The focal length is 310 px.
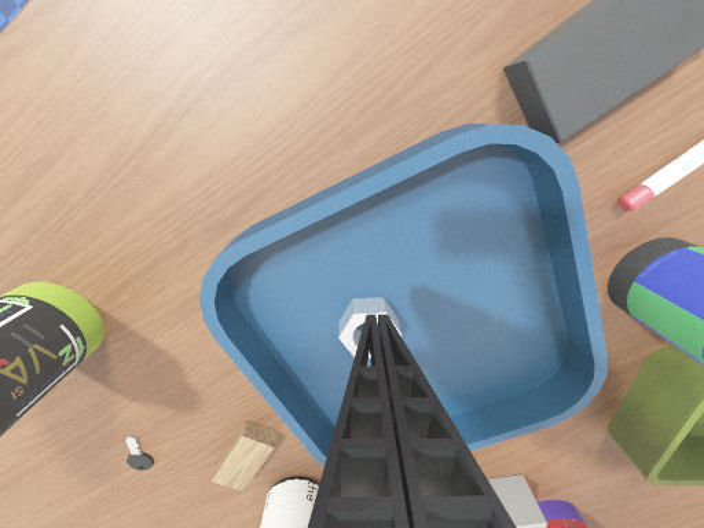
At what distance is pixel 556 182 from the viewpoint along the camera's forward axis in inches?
5.52

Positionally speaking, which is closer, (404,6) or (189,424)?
(404,6)

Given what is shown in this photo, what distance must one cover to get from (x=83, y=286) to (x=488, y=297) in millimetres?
246

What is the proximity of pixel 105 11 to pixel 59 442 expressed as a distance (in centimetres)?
29.8

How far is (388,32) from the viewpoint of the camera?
0.447ft

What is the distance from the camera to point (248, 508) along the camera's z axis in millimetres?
285

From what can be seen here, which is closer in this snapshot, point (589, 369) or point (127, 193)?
point (127, 193)

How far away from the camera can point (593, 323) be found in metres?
0.171

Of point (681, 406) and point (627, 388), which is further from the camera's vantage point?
point (627, 388)

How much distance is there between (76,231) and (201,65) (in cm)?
11.5

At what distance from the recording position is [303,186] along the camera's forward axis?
0.536ft

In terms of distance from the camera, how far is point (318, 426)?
22.3cm

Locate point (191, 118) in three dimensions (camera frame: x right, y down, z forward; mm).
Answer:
(-77, -70, 149)

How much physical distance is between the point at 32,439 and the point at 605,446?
0.460 metres

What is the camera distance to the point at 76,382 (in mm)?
218

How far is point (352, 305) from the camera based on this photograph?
183 mm

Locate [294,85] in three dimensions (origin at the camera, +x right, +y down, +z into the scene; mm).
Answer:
(-26, -83, 144)

